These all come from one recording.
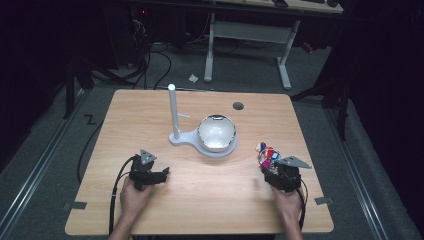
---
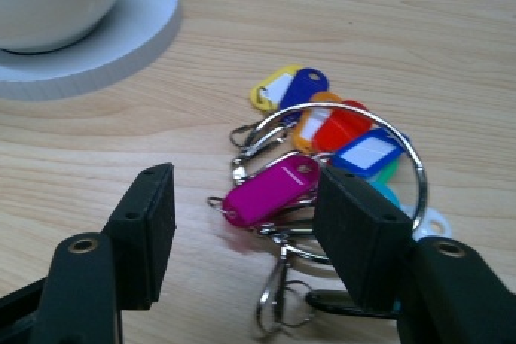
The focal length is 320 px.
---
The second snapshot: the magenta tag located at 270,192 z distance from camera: 14.1 cm
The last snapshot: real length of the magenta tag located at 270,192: 4.8 cm
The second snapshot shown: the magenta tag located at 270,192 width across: 2.0 cm
